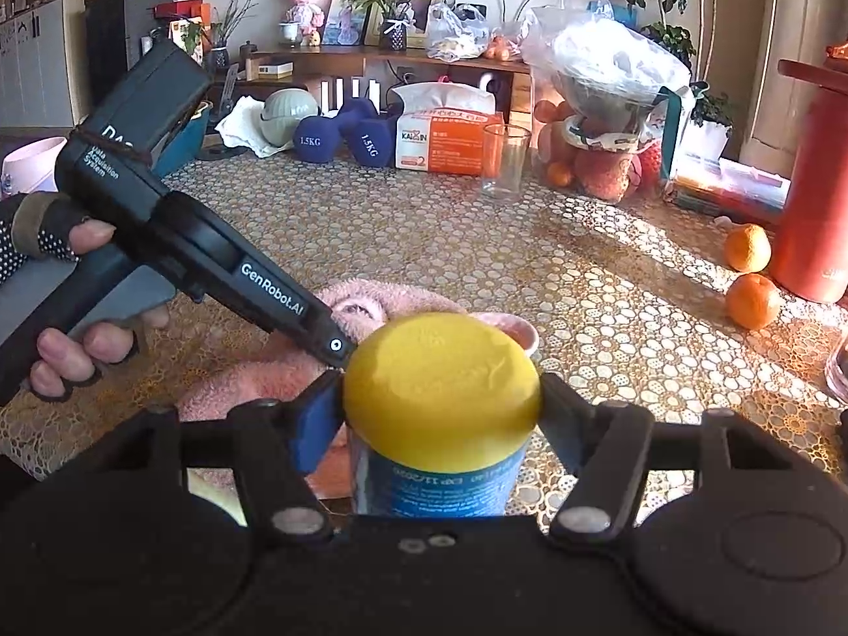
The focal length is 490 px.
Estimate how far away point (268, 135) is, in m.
0.638
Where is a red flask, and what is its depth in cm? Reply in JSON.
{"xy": [845, 133], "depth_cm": 32.0}
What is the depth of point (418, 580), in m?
0.046
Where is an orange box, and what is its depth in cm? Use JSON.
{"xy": [437, 139], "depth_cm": 57.7}
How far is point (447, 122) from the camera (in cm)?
56.7
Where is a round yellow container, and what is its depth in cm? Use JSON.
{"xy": [440, 392], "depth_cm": 10.8}
